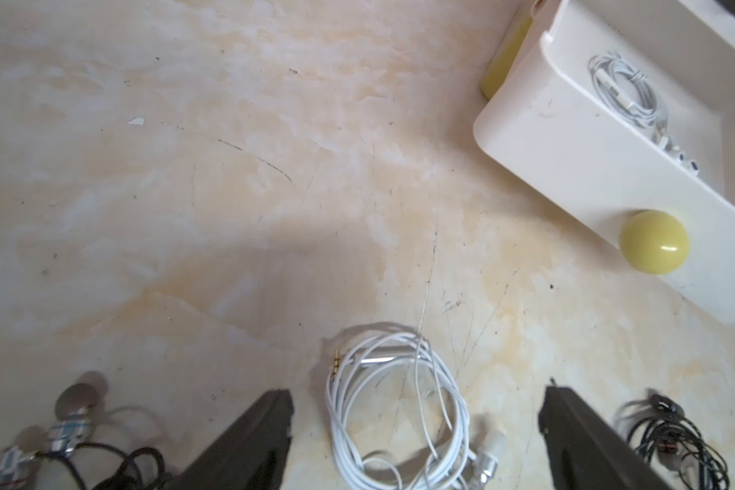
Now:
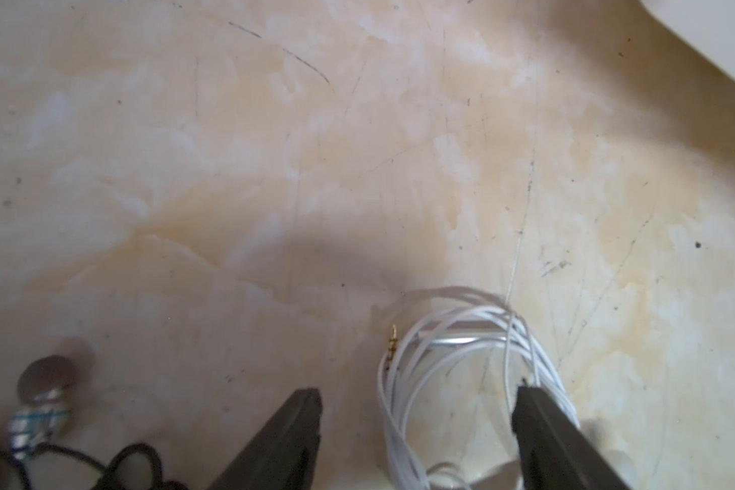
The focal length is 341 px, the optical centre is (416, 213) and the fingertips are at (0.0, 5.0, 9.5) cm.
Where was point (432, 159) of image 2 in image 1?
[365, 232]
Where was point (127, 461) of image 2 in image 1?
[136, 461]
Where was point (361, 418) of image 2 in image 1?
[313, 421]
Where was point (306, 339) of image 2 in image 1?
[272, 364]
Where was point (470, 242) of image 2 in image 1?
[392, 290]
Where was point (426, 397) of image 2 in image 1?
[361, 403]
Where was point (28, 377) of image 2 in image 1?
[64, 398]
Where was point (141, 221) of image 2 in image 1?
[149, 282]
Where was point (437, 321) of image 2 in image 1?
[366, 346]
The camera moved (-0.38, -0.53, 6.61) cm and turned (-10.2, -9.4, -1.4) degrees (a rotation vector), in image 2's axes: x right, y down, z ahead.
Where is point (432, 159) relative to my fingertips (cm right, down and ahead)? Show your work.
In image 1: (365, 232)
Lens distortion: small, but non-square pixels can throw off triangulation
Depth by eye ≈ 15.2 cm
Right of the camera = (x − centre x) × depth ÷ focal length = (432 − 416) × 15.2 ÷ 341 = 0.7 cm
Down from the camera = (y − centre y) × depth ÷ focal length = (159 − 213) × 15.2 ÷ 341 = -2.4 cm
From the fingertips = (right, down, depth) − fingertips = (0.7, -2.4, 15.2) − (0.0, 5.0, 9.5) = (0.7, -7.4, 5.7) cm
Between the fingers? no
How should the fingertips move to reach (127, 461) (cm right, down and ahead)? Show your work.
In image 1: (136, 461)
Lens distortion: small
Without the rotation = (136, 461) rotated by (10.2, 9.4, 1.4) degrees = (235, 354)
Shift in x = 235 − 127 = 108 px
Pixels from centre = 235 − 416 = -181 px
Depth = (focal length × move right − pixels from centre × move ahead) ÷ shift = (341 × (-0.38) − (-181) × 6.61) ÷ 108 = (-129.58 − (-1196.41)) ÷ 108 = 1066.83 ÷ 108 = 9.9 cm
Right of the camera ≈ -8.4 cm
Down from the camera ≈ 6.8 cm
From the fingertips = (right, down, depth) − fingertips = (-8.4, 6.8, 9.9) − (0.0, 5.0, 9.5) = (-8.4, 1.8, 0.4) cm
Between the fingers? no
